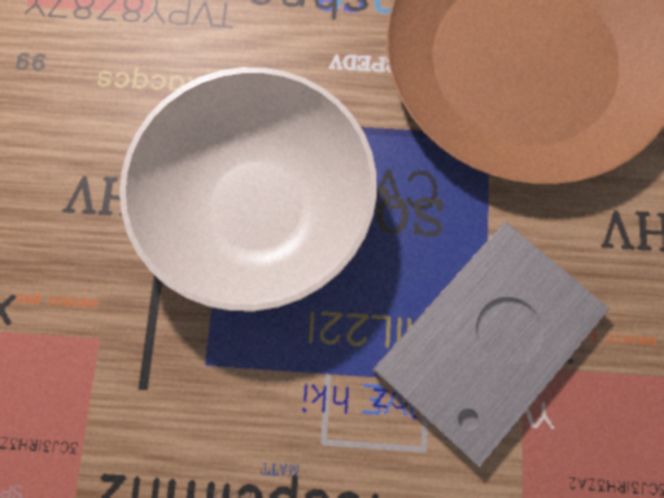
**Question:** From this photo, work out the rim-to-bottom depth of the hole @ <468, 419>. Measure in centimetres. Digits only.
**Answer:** 0.6

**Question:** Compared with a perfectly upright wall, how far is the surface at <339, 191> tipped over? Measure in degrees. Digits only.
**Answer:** 47

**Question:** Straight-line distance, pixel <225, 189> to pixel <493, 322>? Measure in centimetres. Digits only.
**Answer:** 17.2

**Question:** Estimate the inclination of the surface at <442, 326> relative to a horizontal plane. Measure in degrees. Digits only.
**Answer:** 0

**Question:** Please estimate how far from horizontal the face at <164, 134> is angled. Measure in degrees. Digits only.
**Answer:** 63

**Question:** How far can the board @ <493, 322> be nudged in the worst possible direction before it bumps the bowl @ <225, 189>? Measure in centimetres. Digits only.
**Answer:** 5.3

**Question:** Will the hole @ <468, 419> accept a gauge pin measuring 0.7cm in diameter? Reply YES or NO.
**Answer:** YES

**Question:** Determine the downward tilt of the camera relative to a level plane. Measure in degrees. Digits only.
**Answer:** 76

